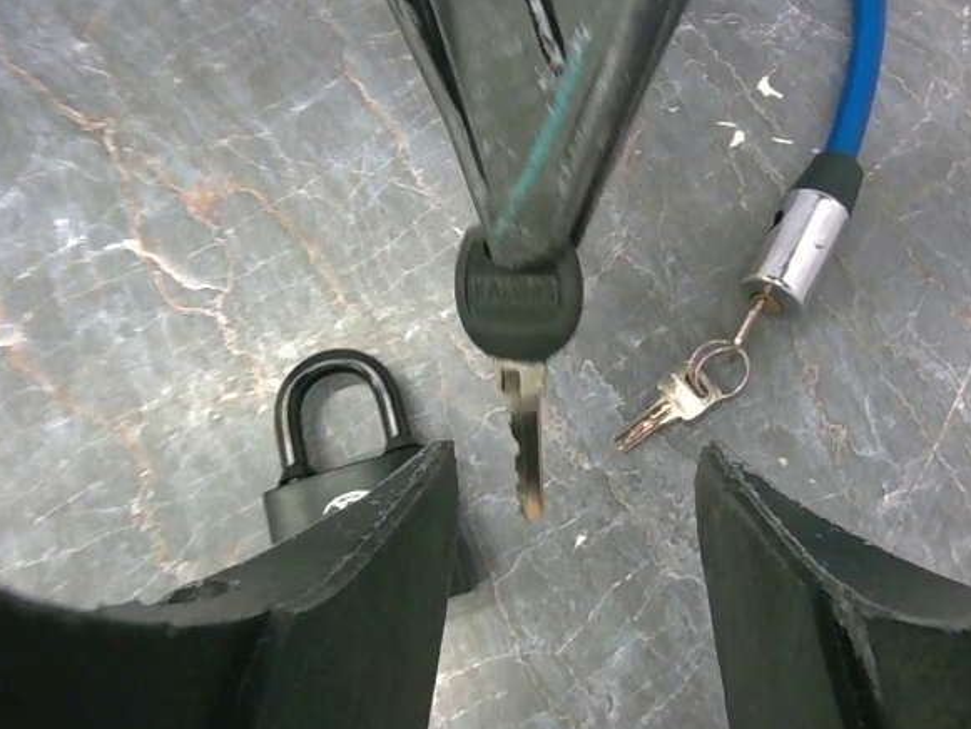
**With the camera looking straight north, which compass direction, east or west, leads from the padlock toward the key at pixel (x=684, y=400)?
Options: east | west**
east

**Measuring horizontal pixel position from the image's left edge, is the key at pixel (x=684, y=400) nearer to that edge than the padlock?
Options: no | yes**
no

